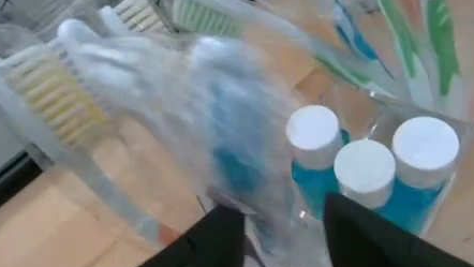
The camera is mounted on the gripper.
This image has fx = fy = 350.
The approach-axis offset between the TCP and the white cap @ (366, 162) is one inch.
Aligning the TCP with the small blue bottle @ (315, 134) requires a shift to the right.
Judging by the wrist camera, the tool tip reaches alignment with the small blue bottle @ (315, 134) by moving up.
In camera coordinates, the small blue bottle @ (315, 134) has a depth of five inches.
